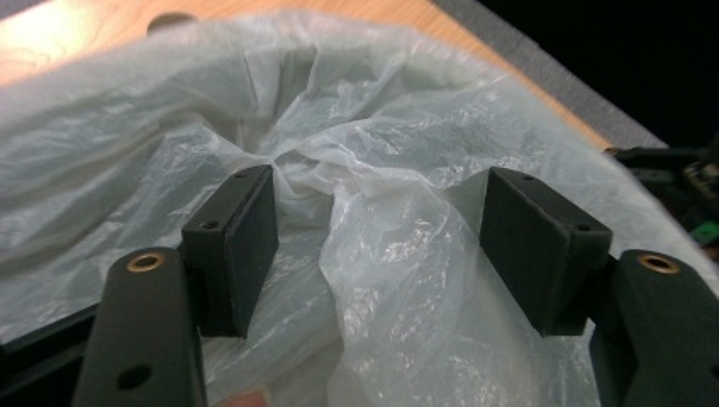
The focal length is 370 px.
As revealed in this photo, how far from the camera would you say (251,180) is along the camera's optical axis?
9.8cm

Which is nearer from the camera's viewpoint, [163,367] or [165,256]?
[163,367]

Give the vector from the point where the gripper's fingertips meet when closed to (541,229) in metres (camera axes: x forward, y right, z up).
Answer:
(-0.024, 0.037, -0.011)

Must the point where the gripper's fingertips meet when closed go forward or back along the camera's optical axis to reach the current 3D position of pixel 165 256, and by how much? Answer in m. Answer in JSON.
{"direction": "back", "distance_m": 0.034}

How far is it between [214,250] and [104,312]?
0.070 ft

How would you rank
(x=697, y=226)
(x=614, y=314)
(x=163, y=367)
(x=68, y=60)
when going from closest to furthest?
(x=163, y=367), (x=614, y=314), (x=697, y=226), (x=68, y=60)

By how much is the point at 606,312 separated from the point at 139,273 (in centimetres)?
9.1

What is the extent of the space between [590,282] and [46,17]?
405 mm

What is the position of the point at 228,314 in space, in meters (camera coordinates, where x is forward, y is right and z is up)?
(0.080, -0.029, -0.024)

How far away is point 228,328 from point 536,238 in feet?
0.241

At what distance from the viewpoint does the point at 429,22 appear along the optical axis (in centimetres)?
40.0

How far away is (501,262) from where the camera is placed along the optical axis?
103 mm

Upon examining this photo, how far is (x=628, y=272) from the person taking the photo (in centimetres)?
6.9

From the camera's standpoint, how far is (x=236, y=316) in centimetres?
8.1

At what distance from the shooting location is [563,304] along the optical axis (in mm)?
80

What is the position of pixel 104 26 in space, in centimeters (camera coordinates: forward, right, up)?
(30.3, -21.2, 14.7)

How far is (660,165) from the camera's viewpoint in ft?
0.803

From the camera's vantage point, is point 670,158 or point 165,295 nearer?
point 165,295

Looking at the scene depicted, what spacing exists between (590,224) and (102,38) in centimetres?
36.9

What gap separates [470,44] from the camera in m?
0.403

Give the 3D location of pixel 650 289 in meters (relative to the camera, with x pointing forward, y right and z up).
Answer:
(0.064, 0.051, -0.015)

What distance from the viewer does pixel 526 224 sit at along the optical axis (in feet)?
0.296

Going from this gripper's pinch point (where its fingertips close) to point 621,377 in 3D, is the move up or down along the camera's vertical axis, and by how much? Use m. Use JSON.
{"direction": "down", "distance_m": 0.036}

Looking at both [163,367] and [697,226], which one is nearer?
[163,367]

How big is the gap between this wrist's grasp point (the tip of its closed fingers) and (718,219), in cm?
23.3

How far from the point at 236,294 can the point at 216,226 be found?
1.5 centimetres

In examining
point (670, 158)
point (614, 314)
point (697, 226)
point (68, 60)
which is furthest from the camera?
point (68, 60)
